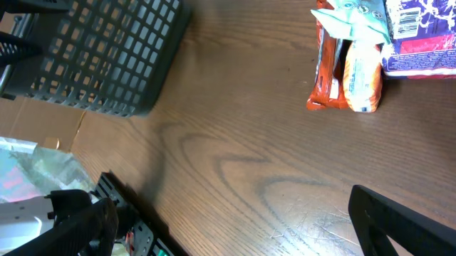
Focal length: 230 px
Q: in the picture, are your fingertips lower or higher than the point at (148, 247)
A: Higher
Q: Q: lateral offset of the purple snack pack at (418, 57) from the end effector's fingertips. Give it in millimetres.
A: Right: 182 mm
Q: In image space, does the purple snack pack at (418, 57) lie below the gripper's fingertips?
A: No
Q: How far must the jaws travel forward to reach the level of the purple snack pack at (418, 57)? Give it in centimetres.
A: 15.4 cm
